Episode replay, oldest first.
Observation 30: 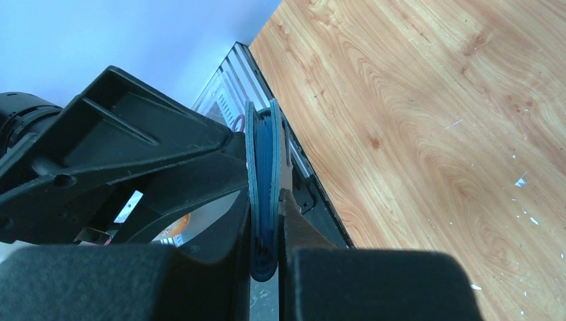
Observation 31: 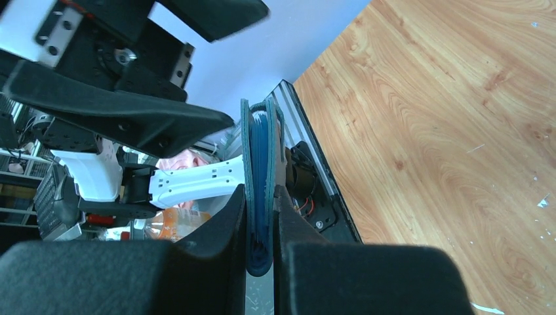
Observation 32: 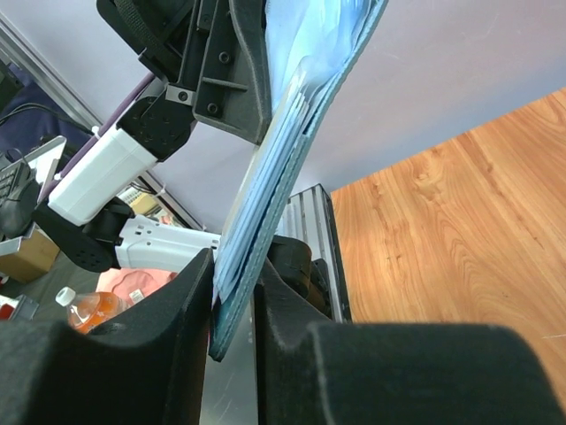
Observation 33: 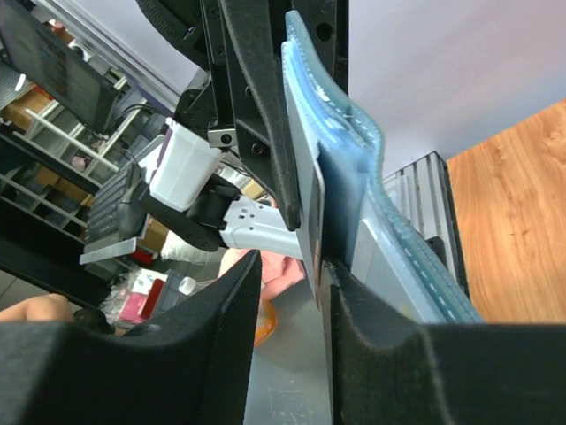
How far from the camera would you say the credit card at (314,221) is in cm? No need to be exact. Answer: 13 cm
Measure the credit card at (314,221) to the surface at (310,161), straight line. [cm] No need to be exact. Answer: 2 cm
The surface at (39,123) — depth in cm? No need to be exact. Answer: 381 cm
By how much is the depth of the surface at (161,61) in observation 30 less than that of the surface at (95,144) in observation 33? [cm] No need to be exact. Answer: 352 cm
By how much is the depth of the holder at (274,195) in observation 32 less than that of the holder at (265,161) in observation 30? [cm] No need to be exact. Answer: 3 cm
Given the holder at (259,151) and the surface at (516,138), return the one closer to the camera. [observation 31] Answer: the holder at (259,151)
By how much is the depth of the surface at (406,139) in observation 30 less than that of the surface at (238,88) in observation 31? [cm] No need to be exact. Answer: 34 cm
